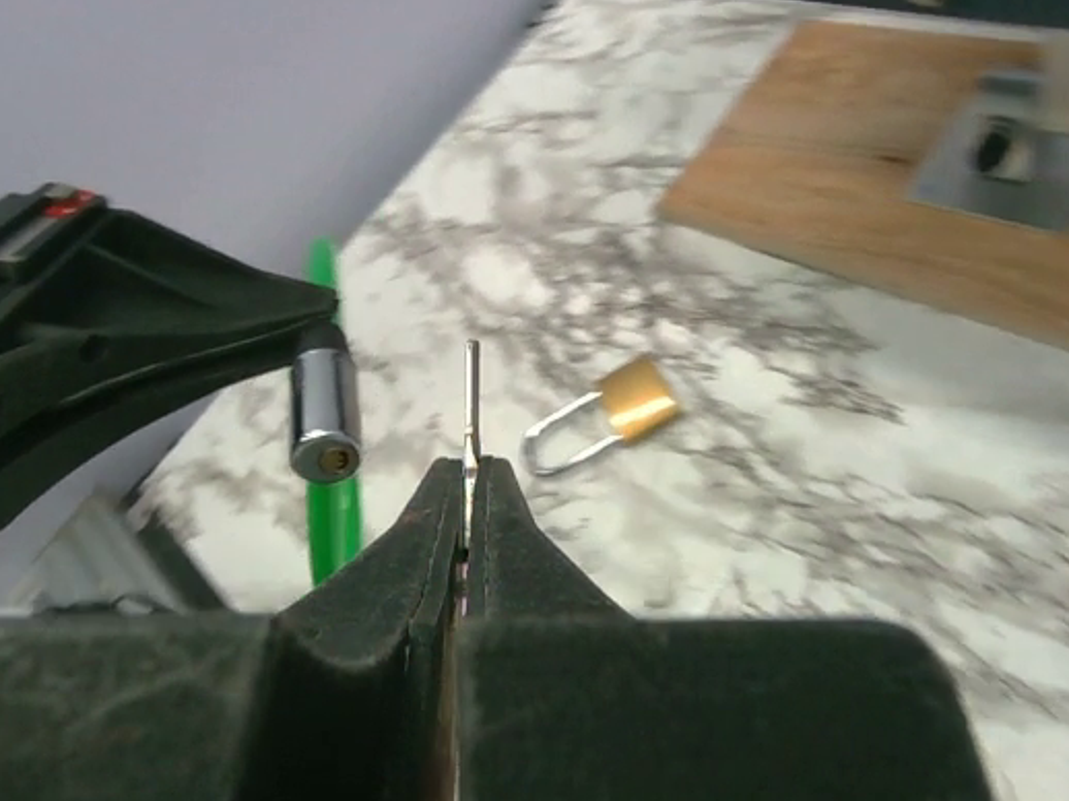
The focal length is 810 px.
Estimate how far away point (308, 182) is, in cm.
83.7
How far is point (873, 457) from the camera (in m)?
0.481
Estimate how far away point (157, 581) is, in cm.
70.3
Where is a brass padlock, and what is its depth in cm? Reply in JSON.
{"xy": [638, 403], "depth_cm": 55.8}
